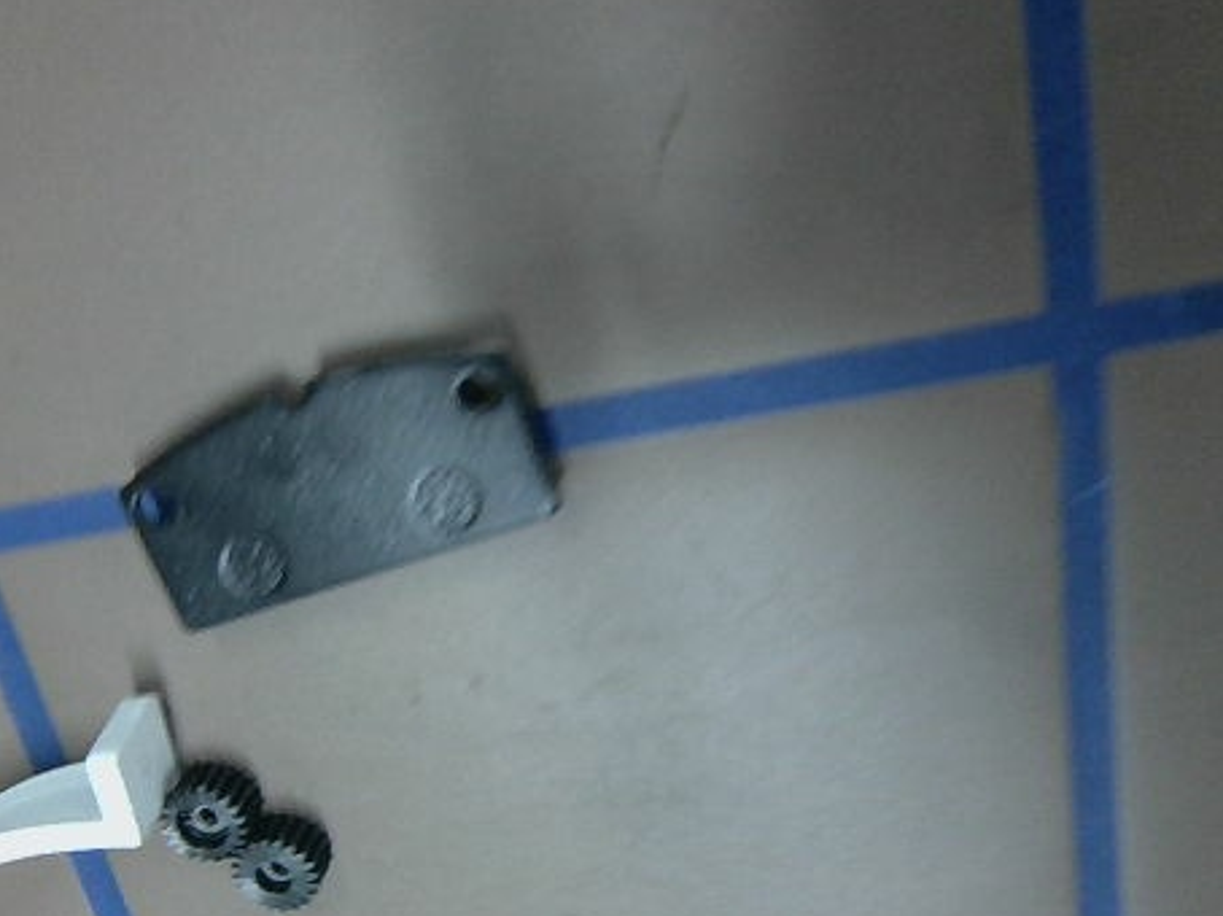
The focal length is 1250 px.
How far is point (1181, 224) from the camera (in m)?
0.230
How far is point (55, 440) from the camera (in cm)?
26.9
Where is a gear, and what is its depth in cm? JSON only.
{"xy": [211, 812], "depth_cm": 29.7}
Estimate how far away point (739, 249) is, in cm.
23.9
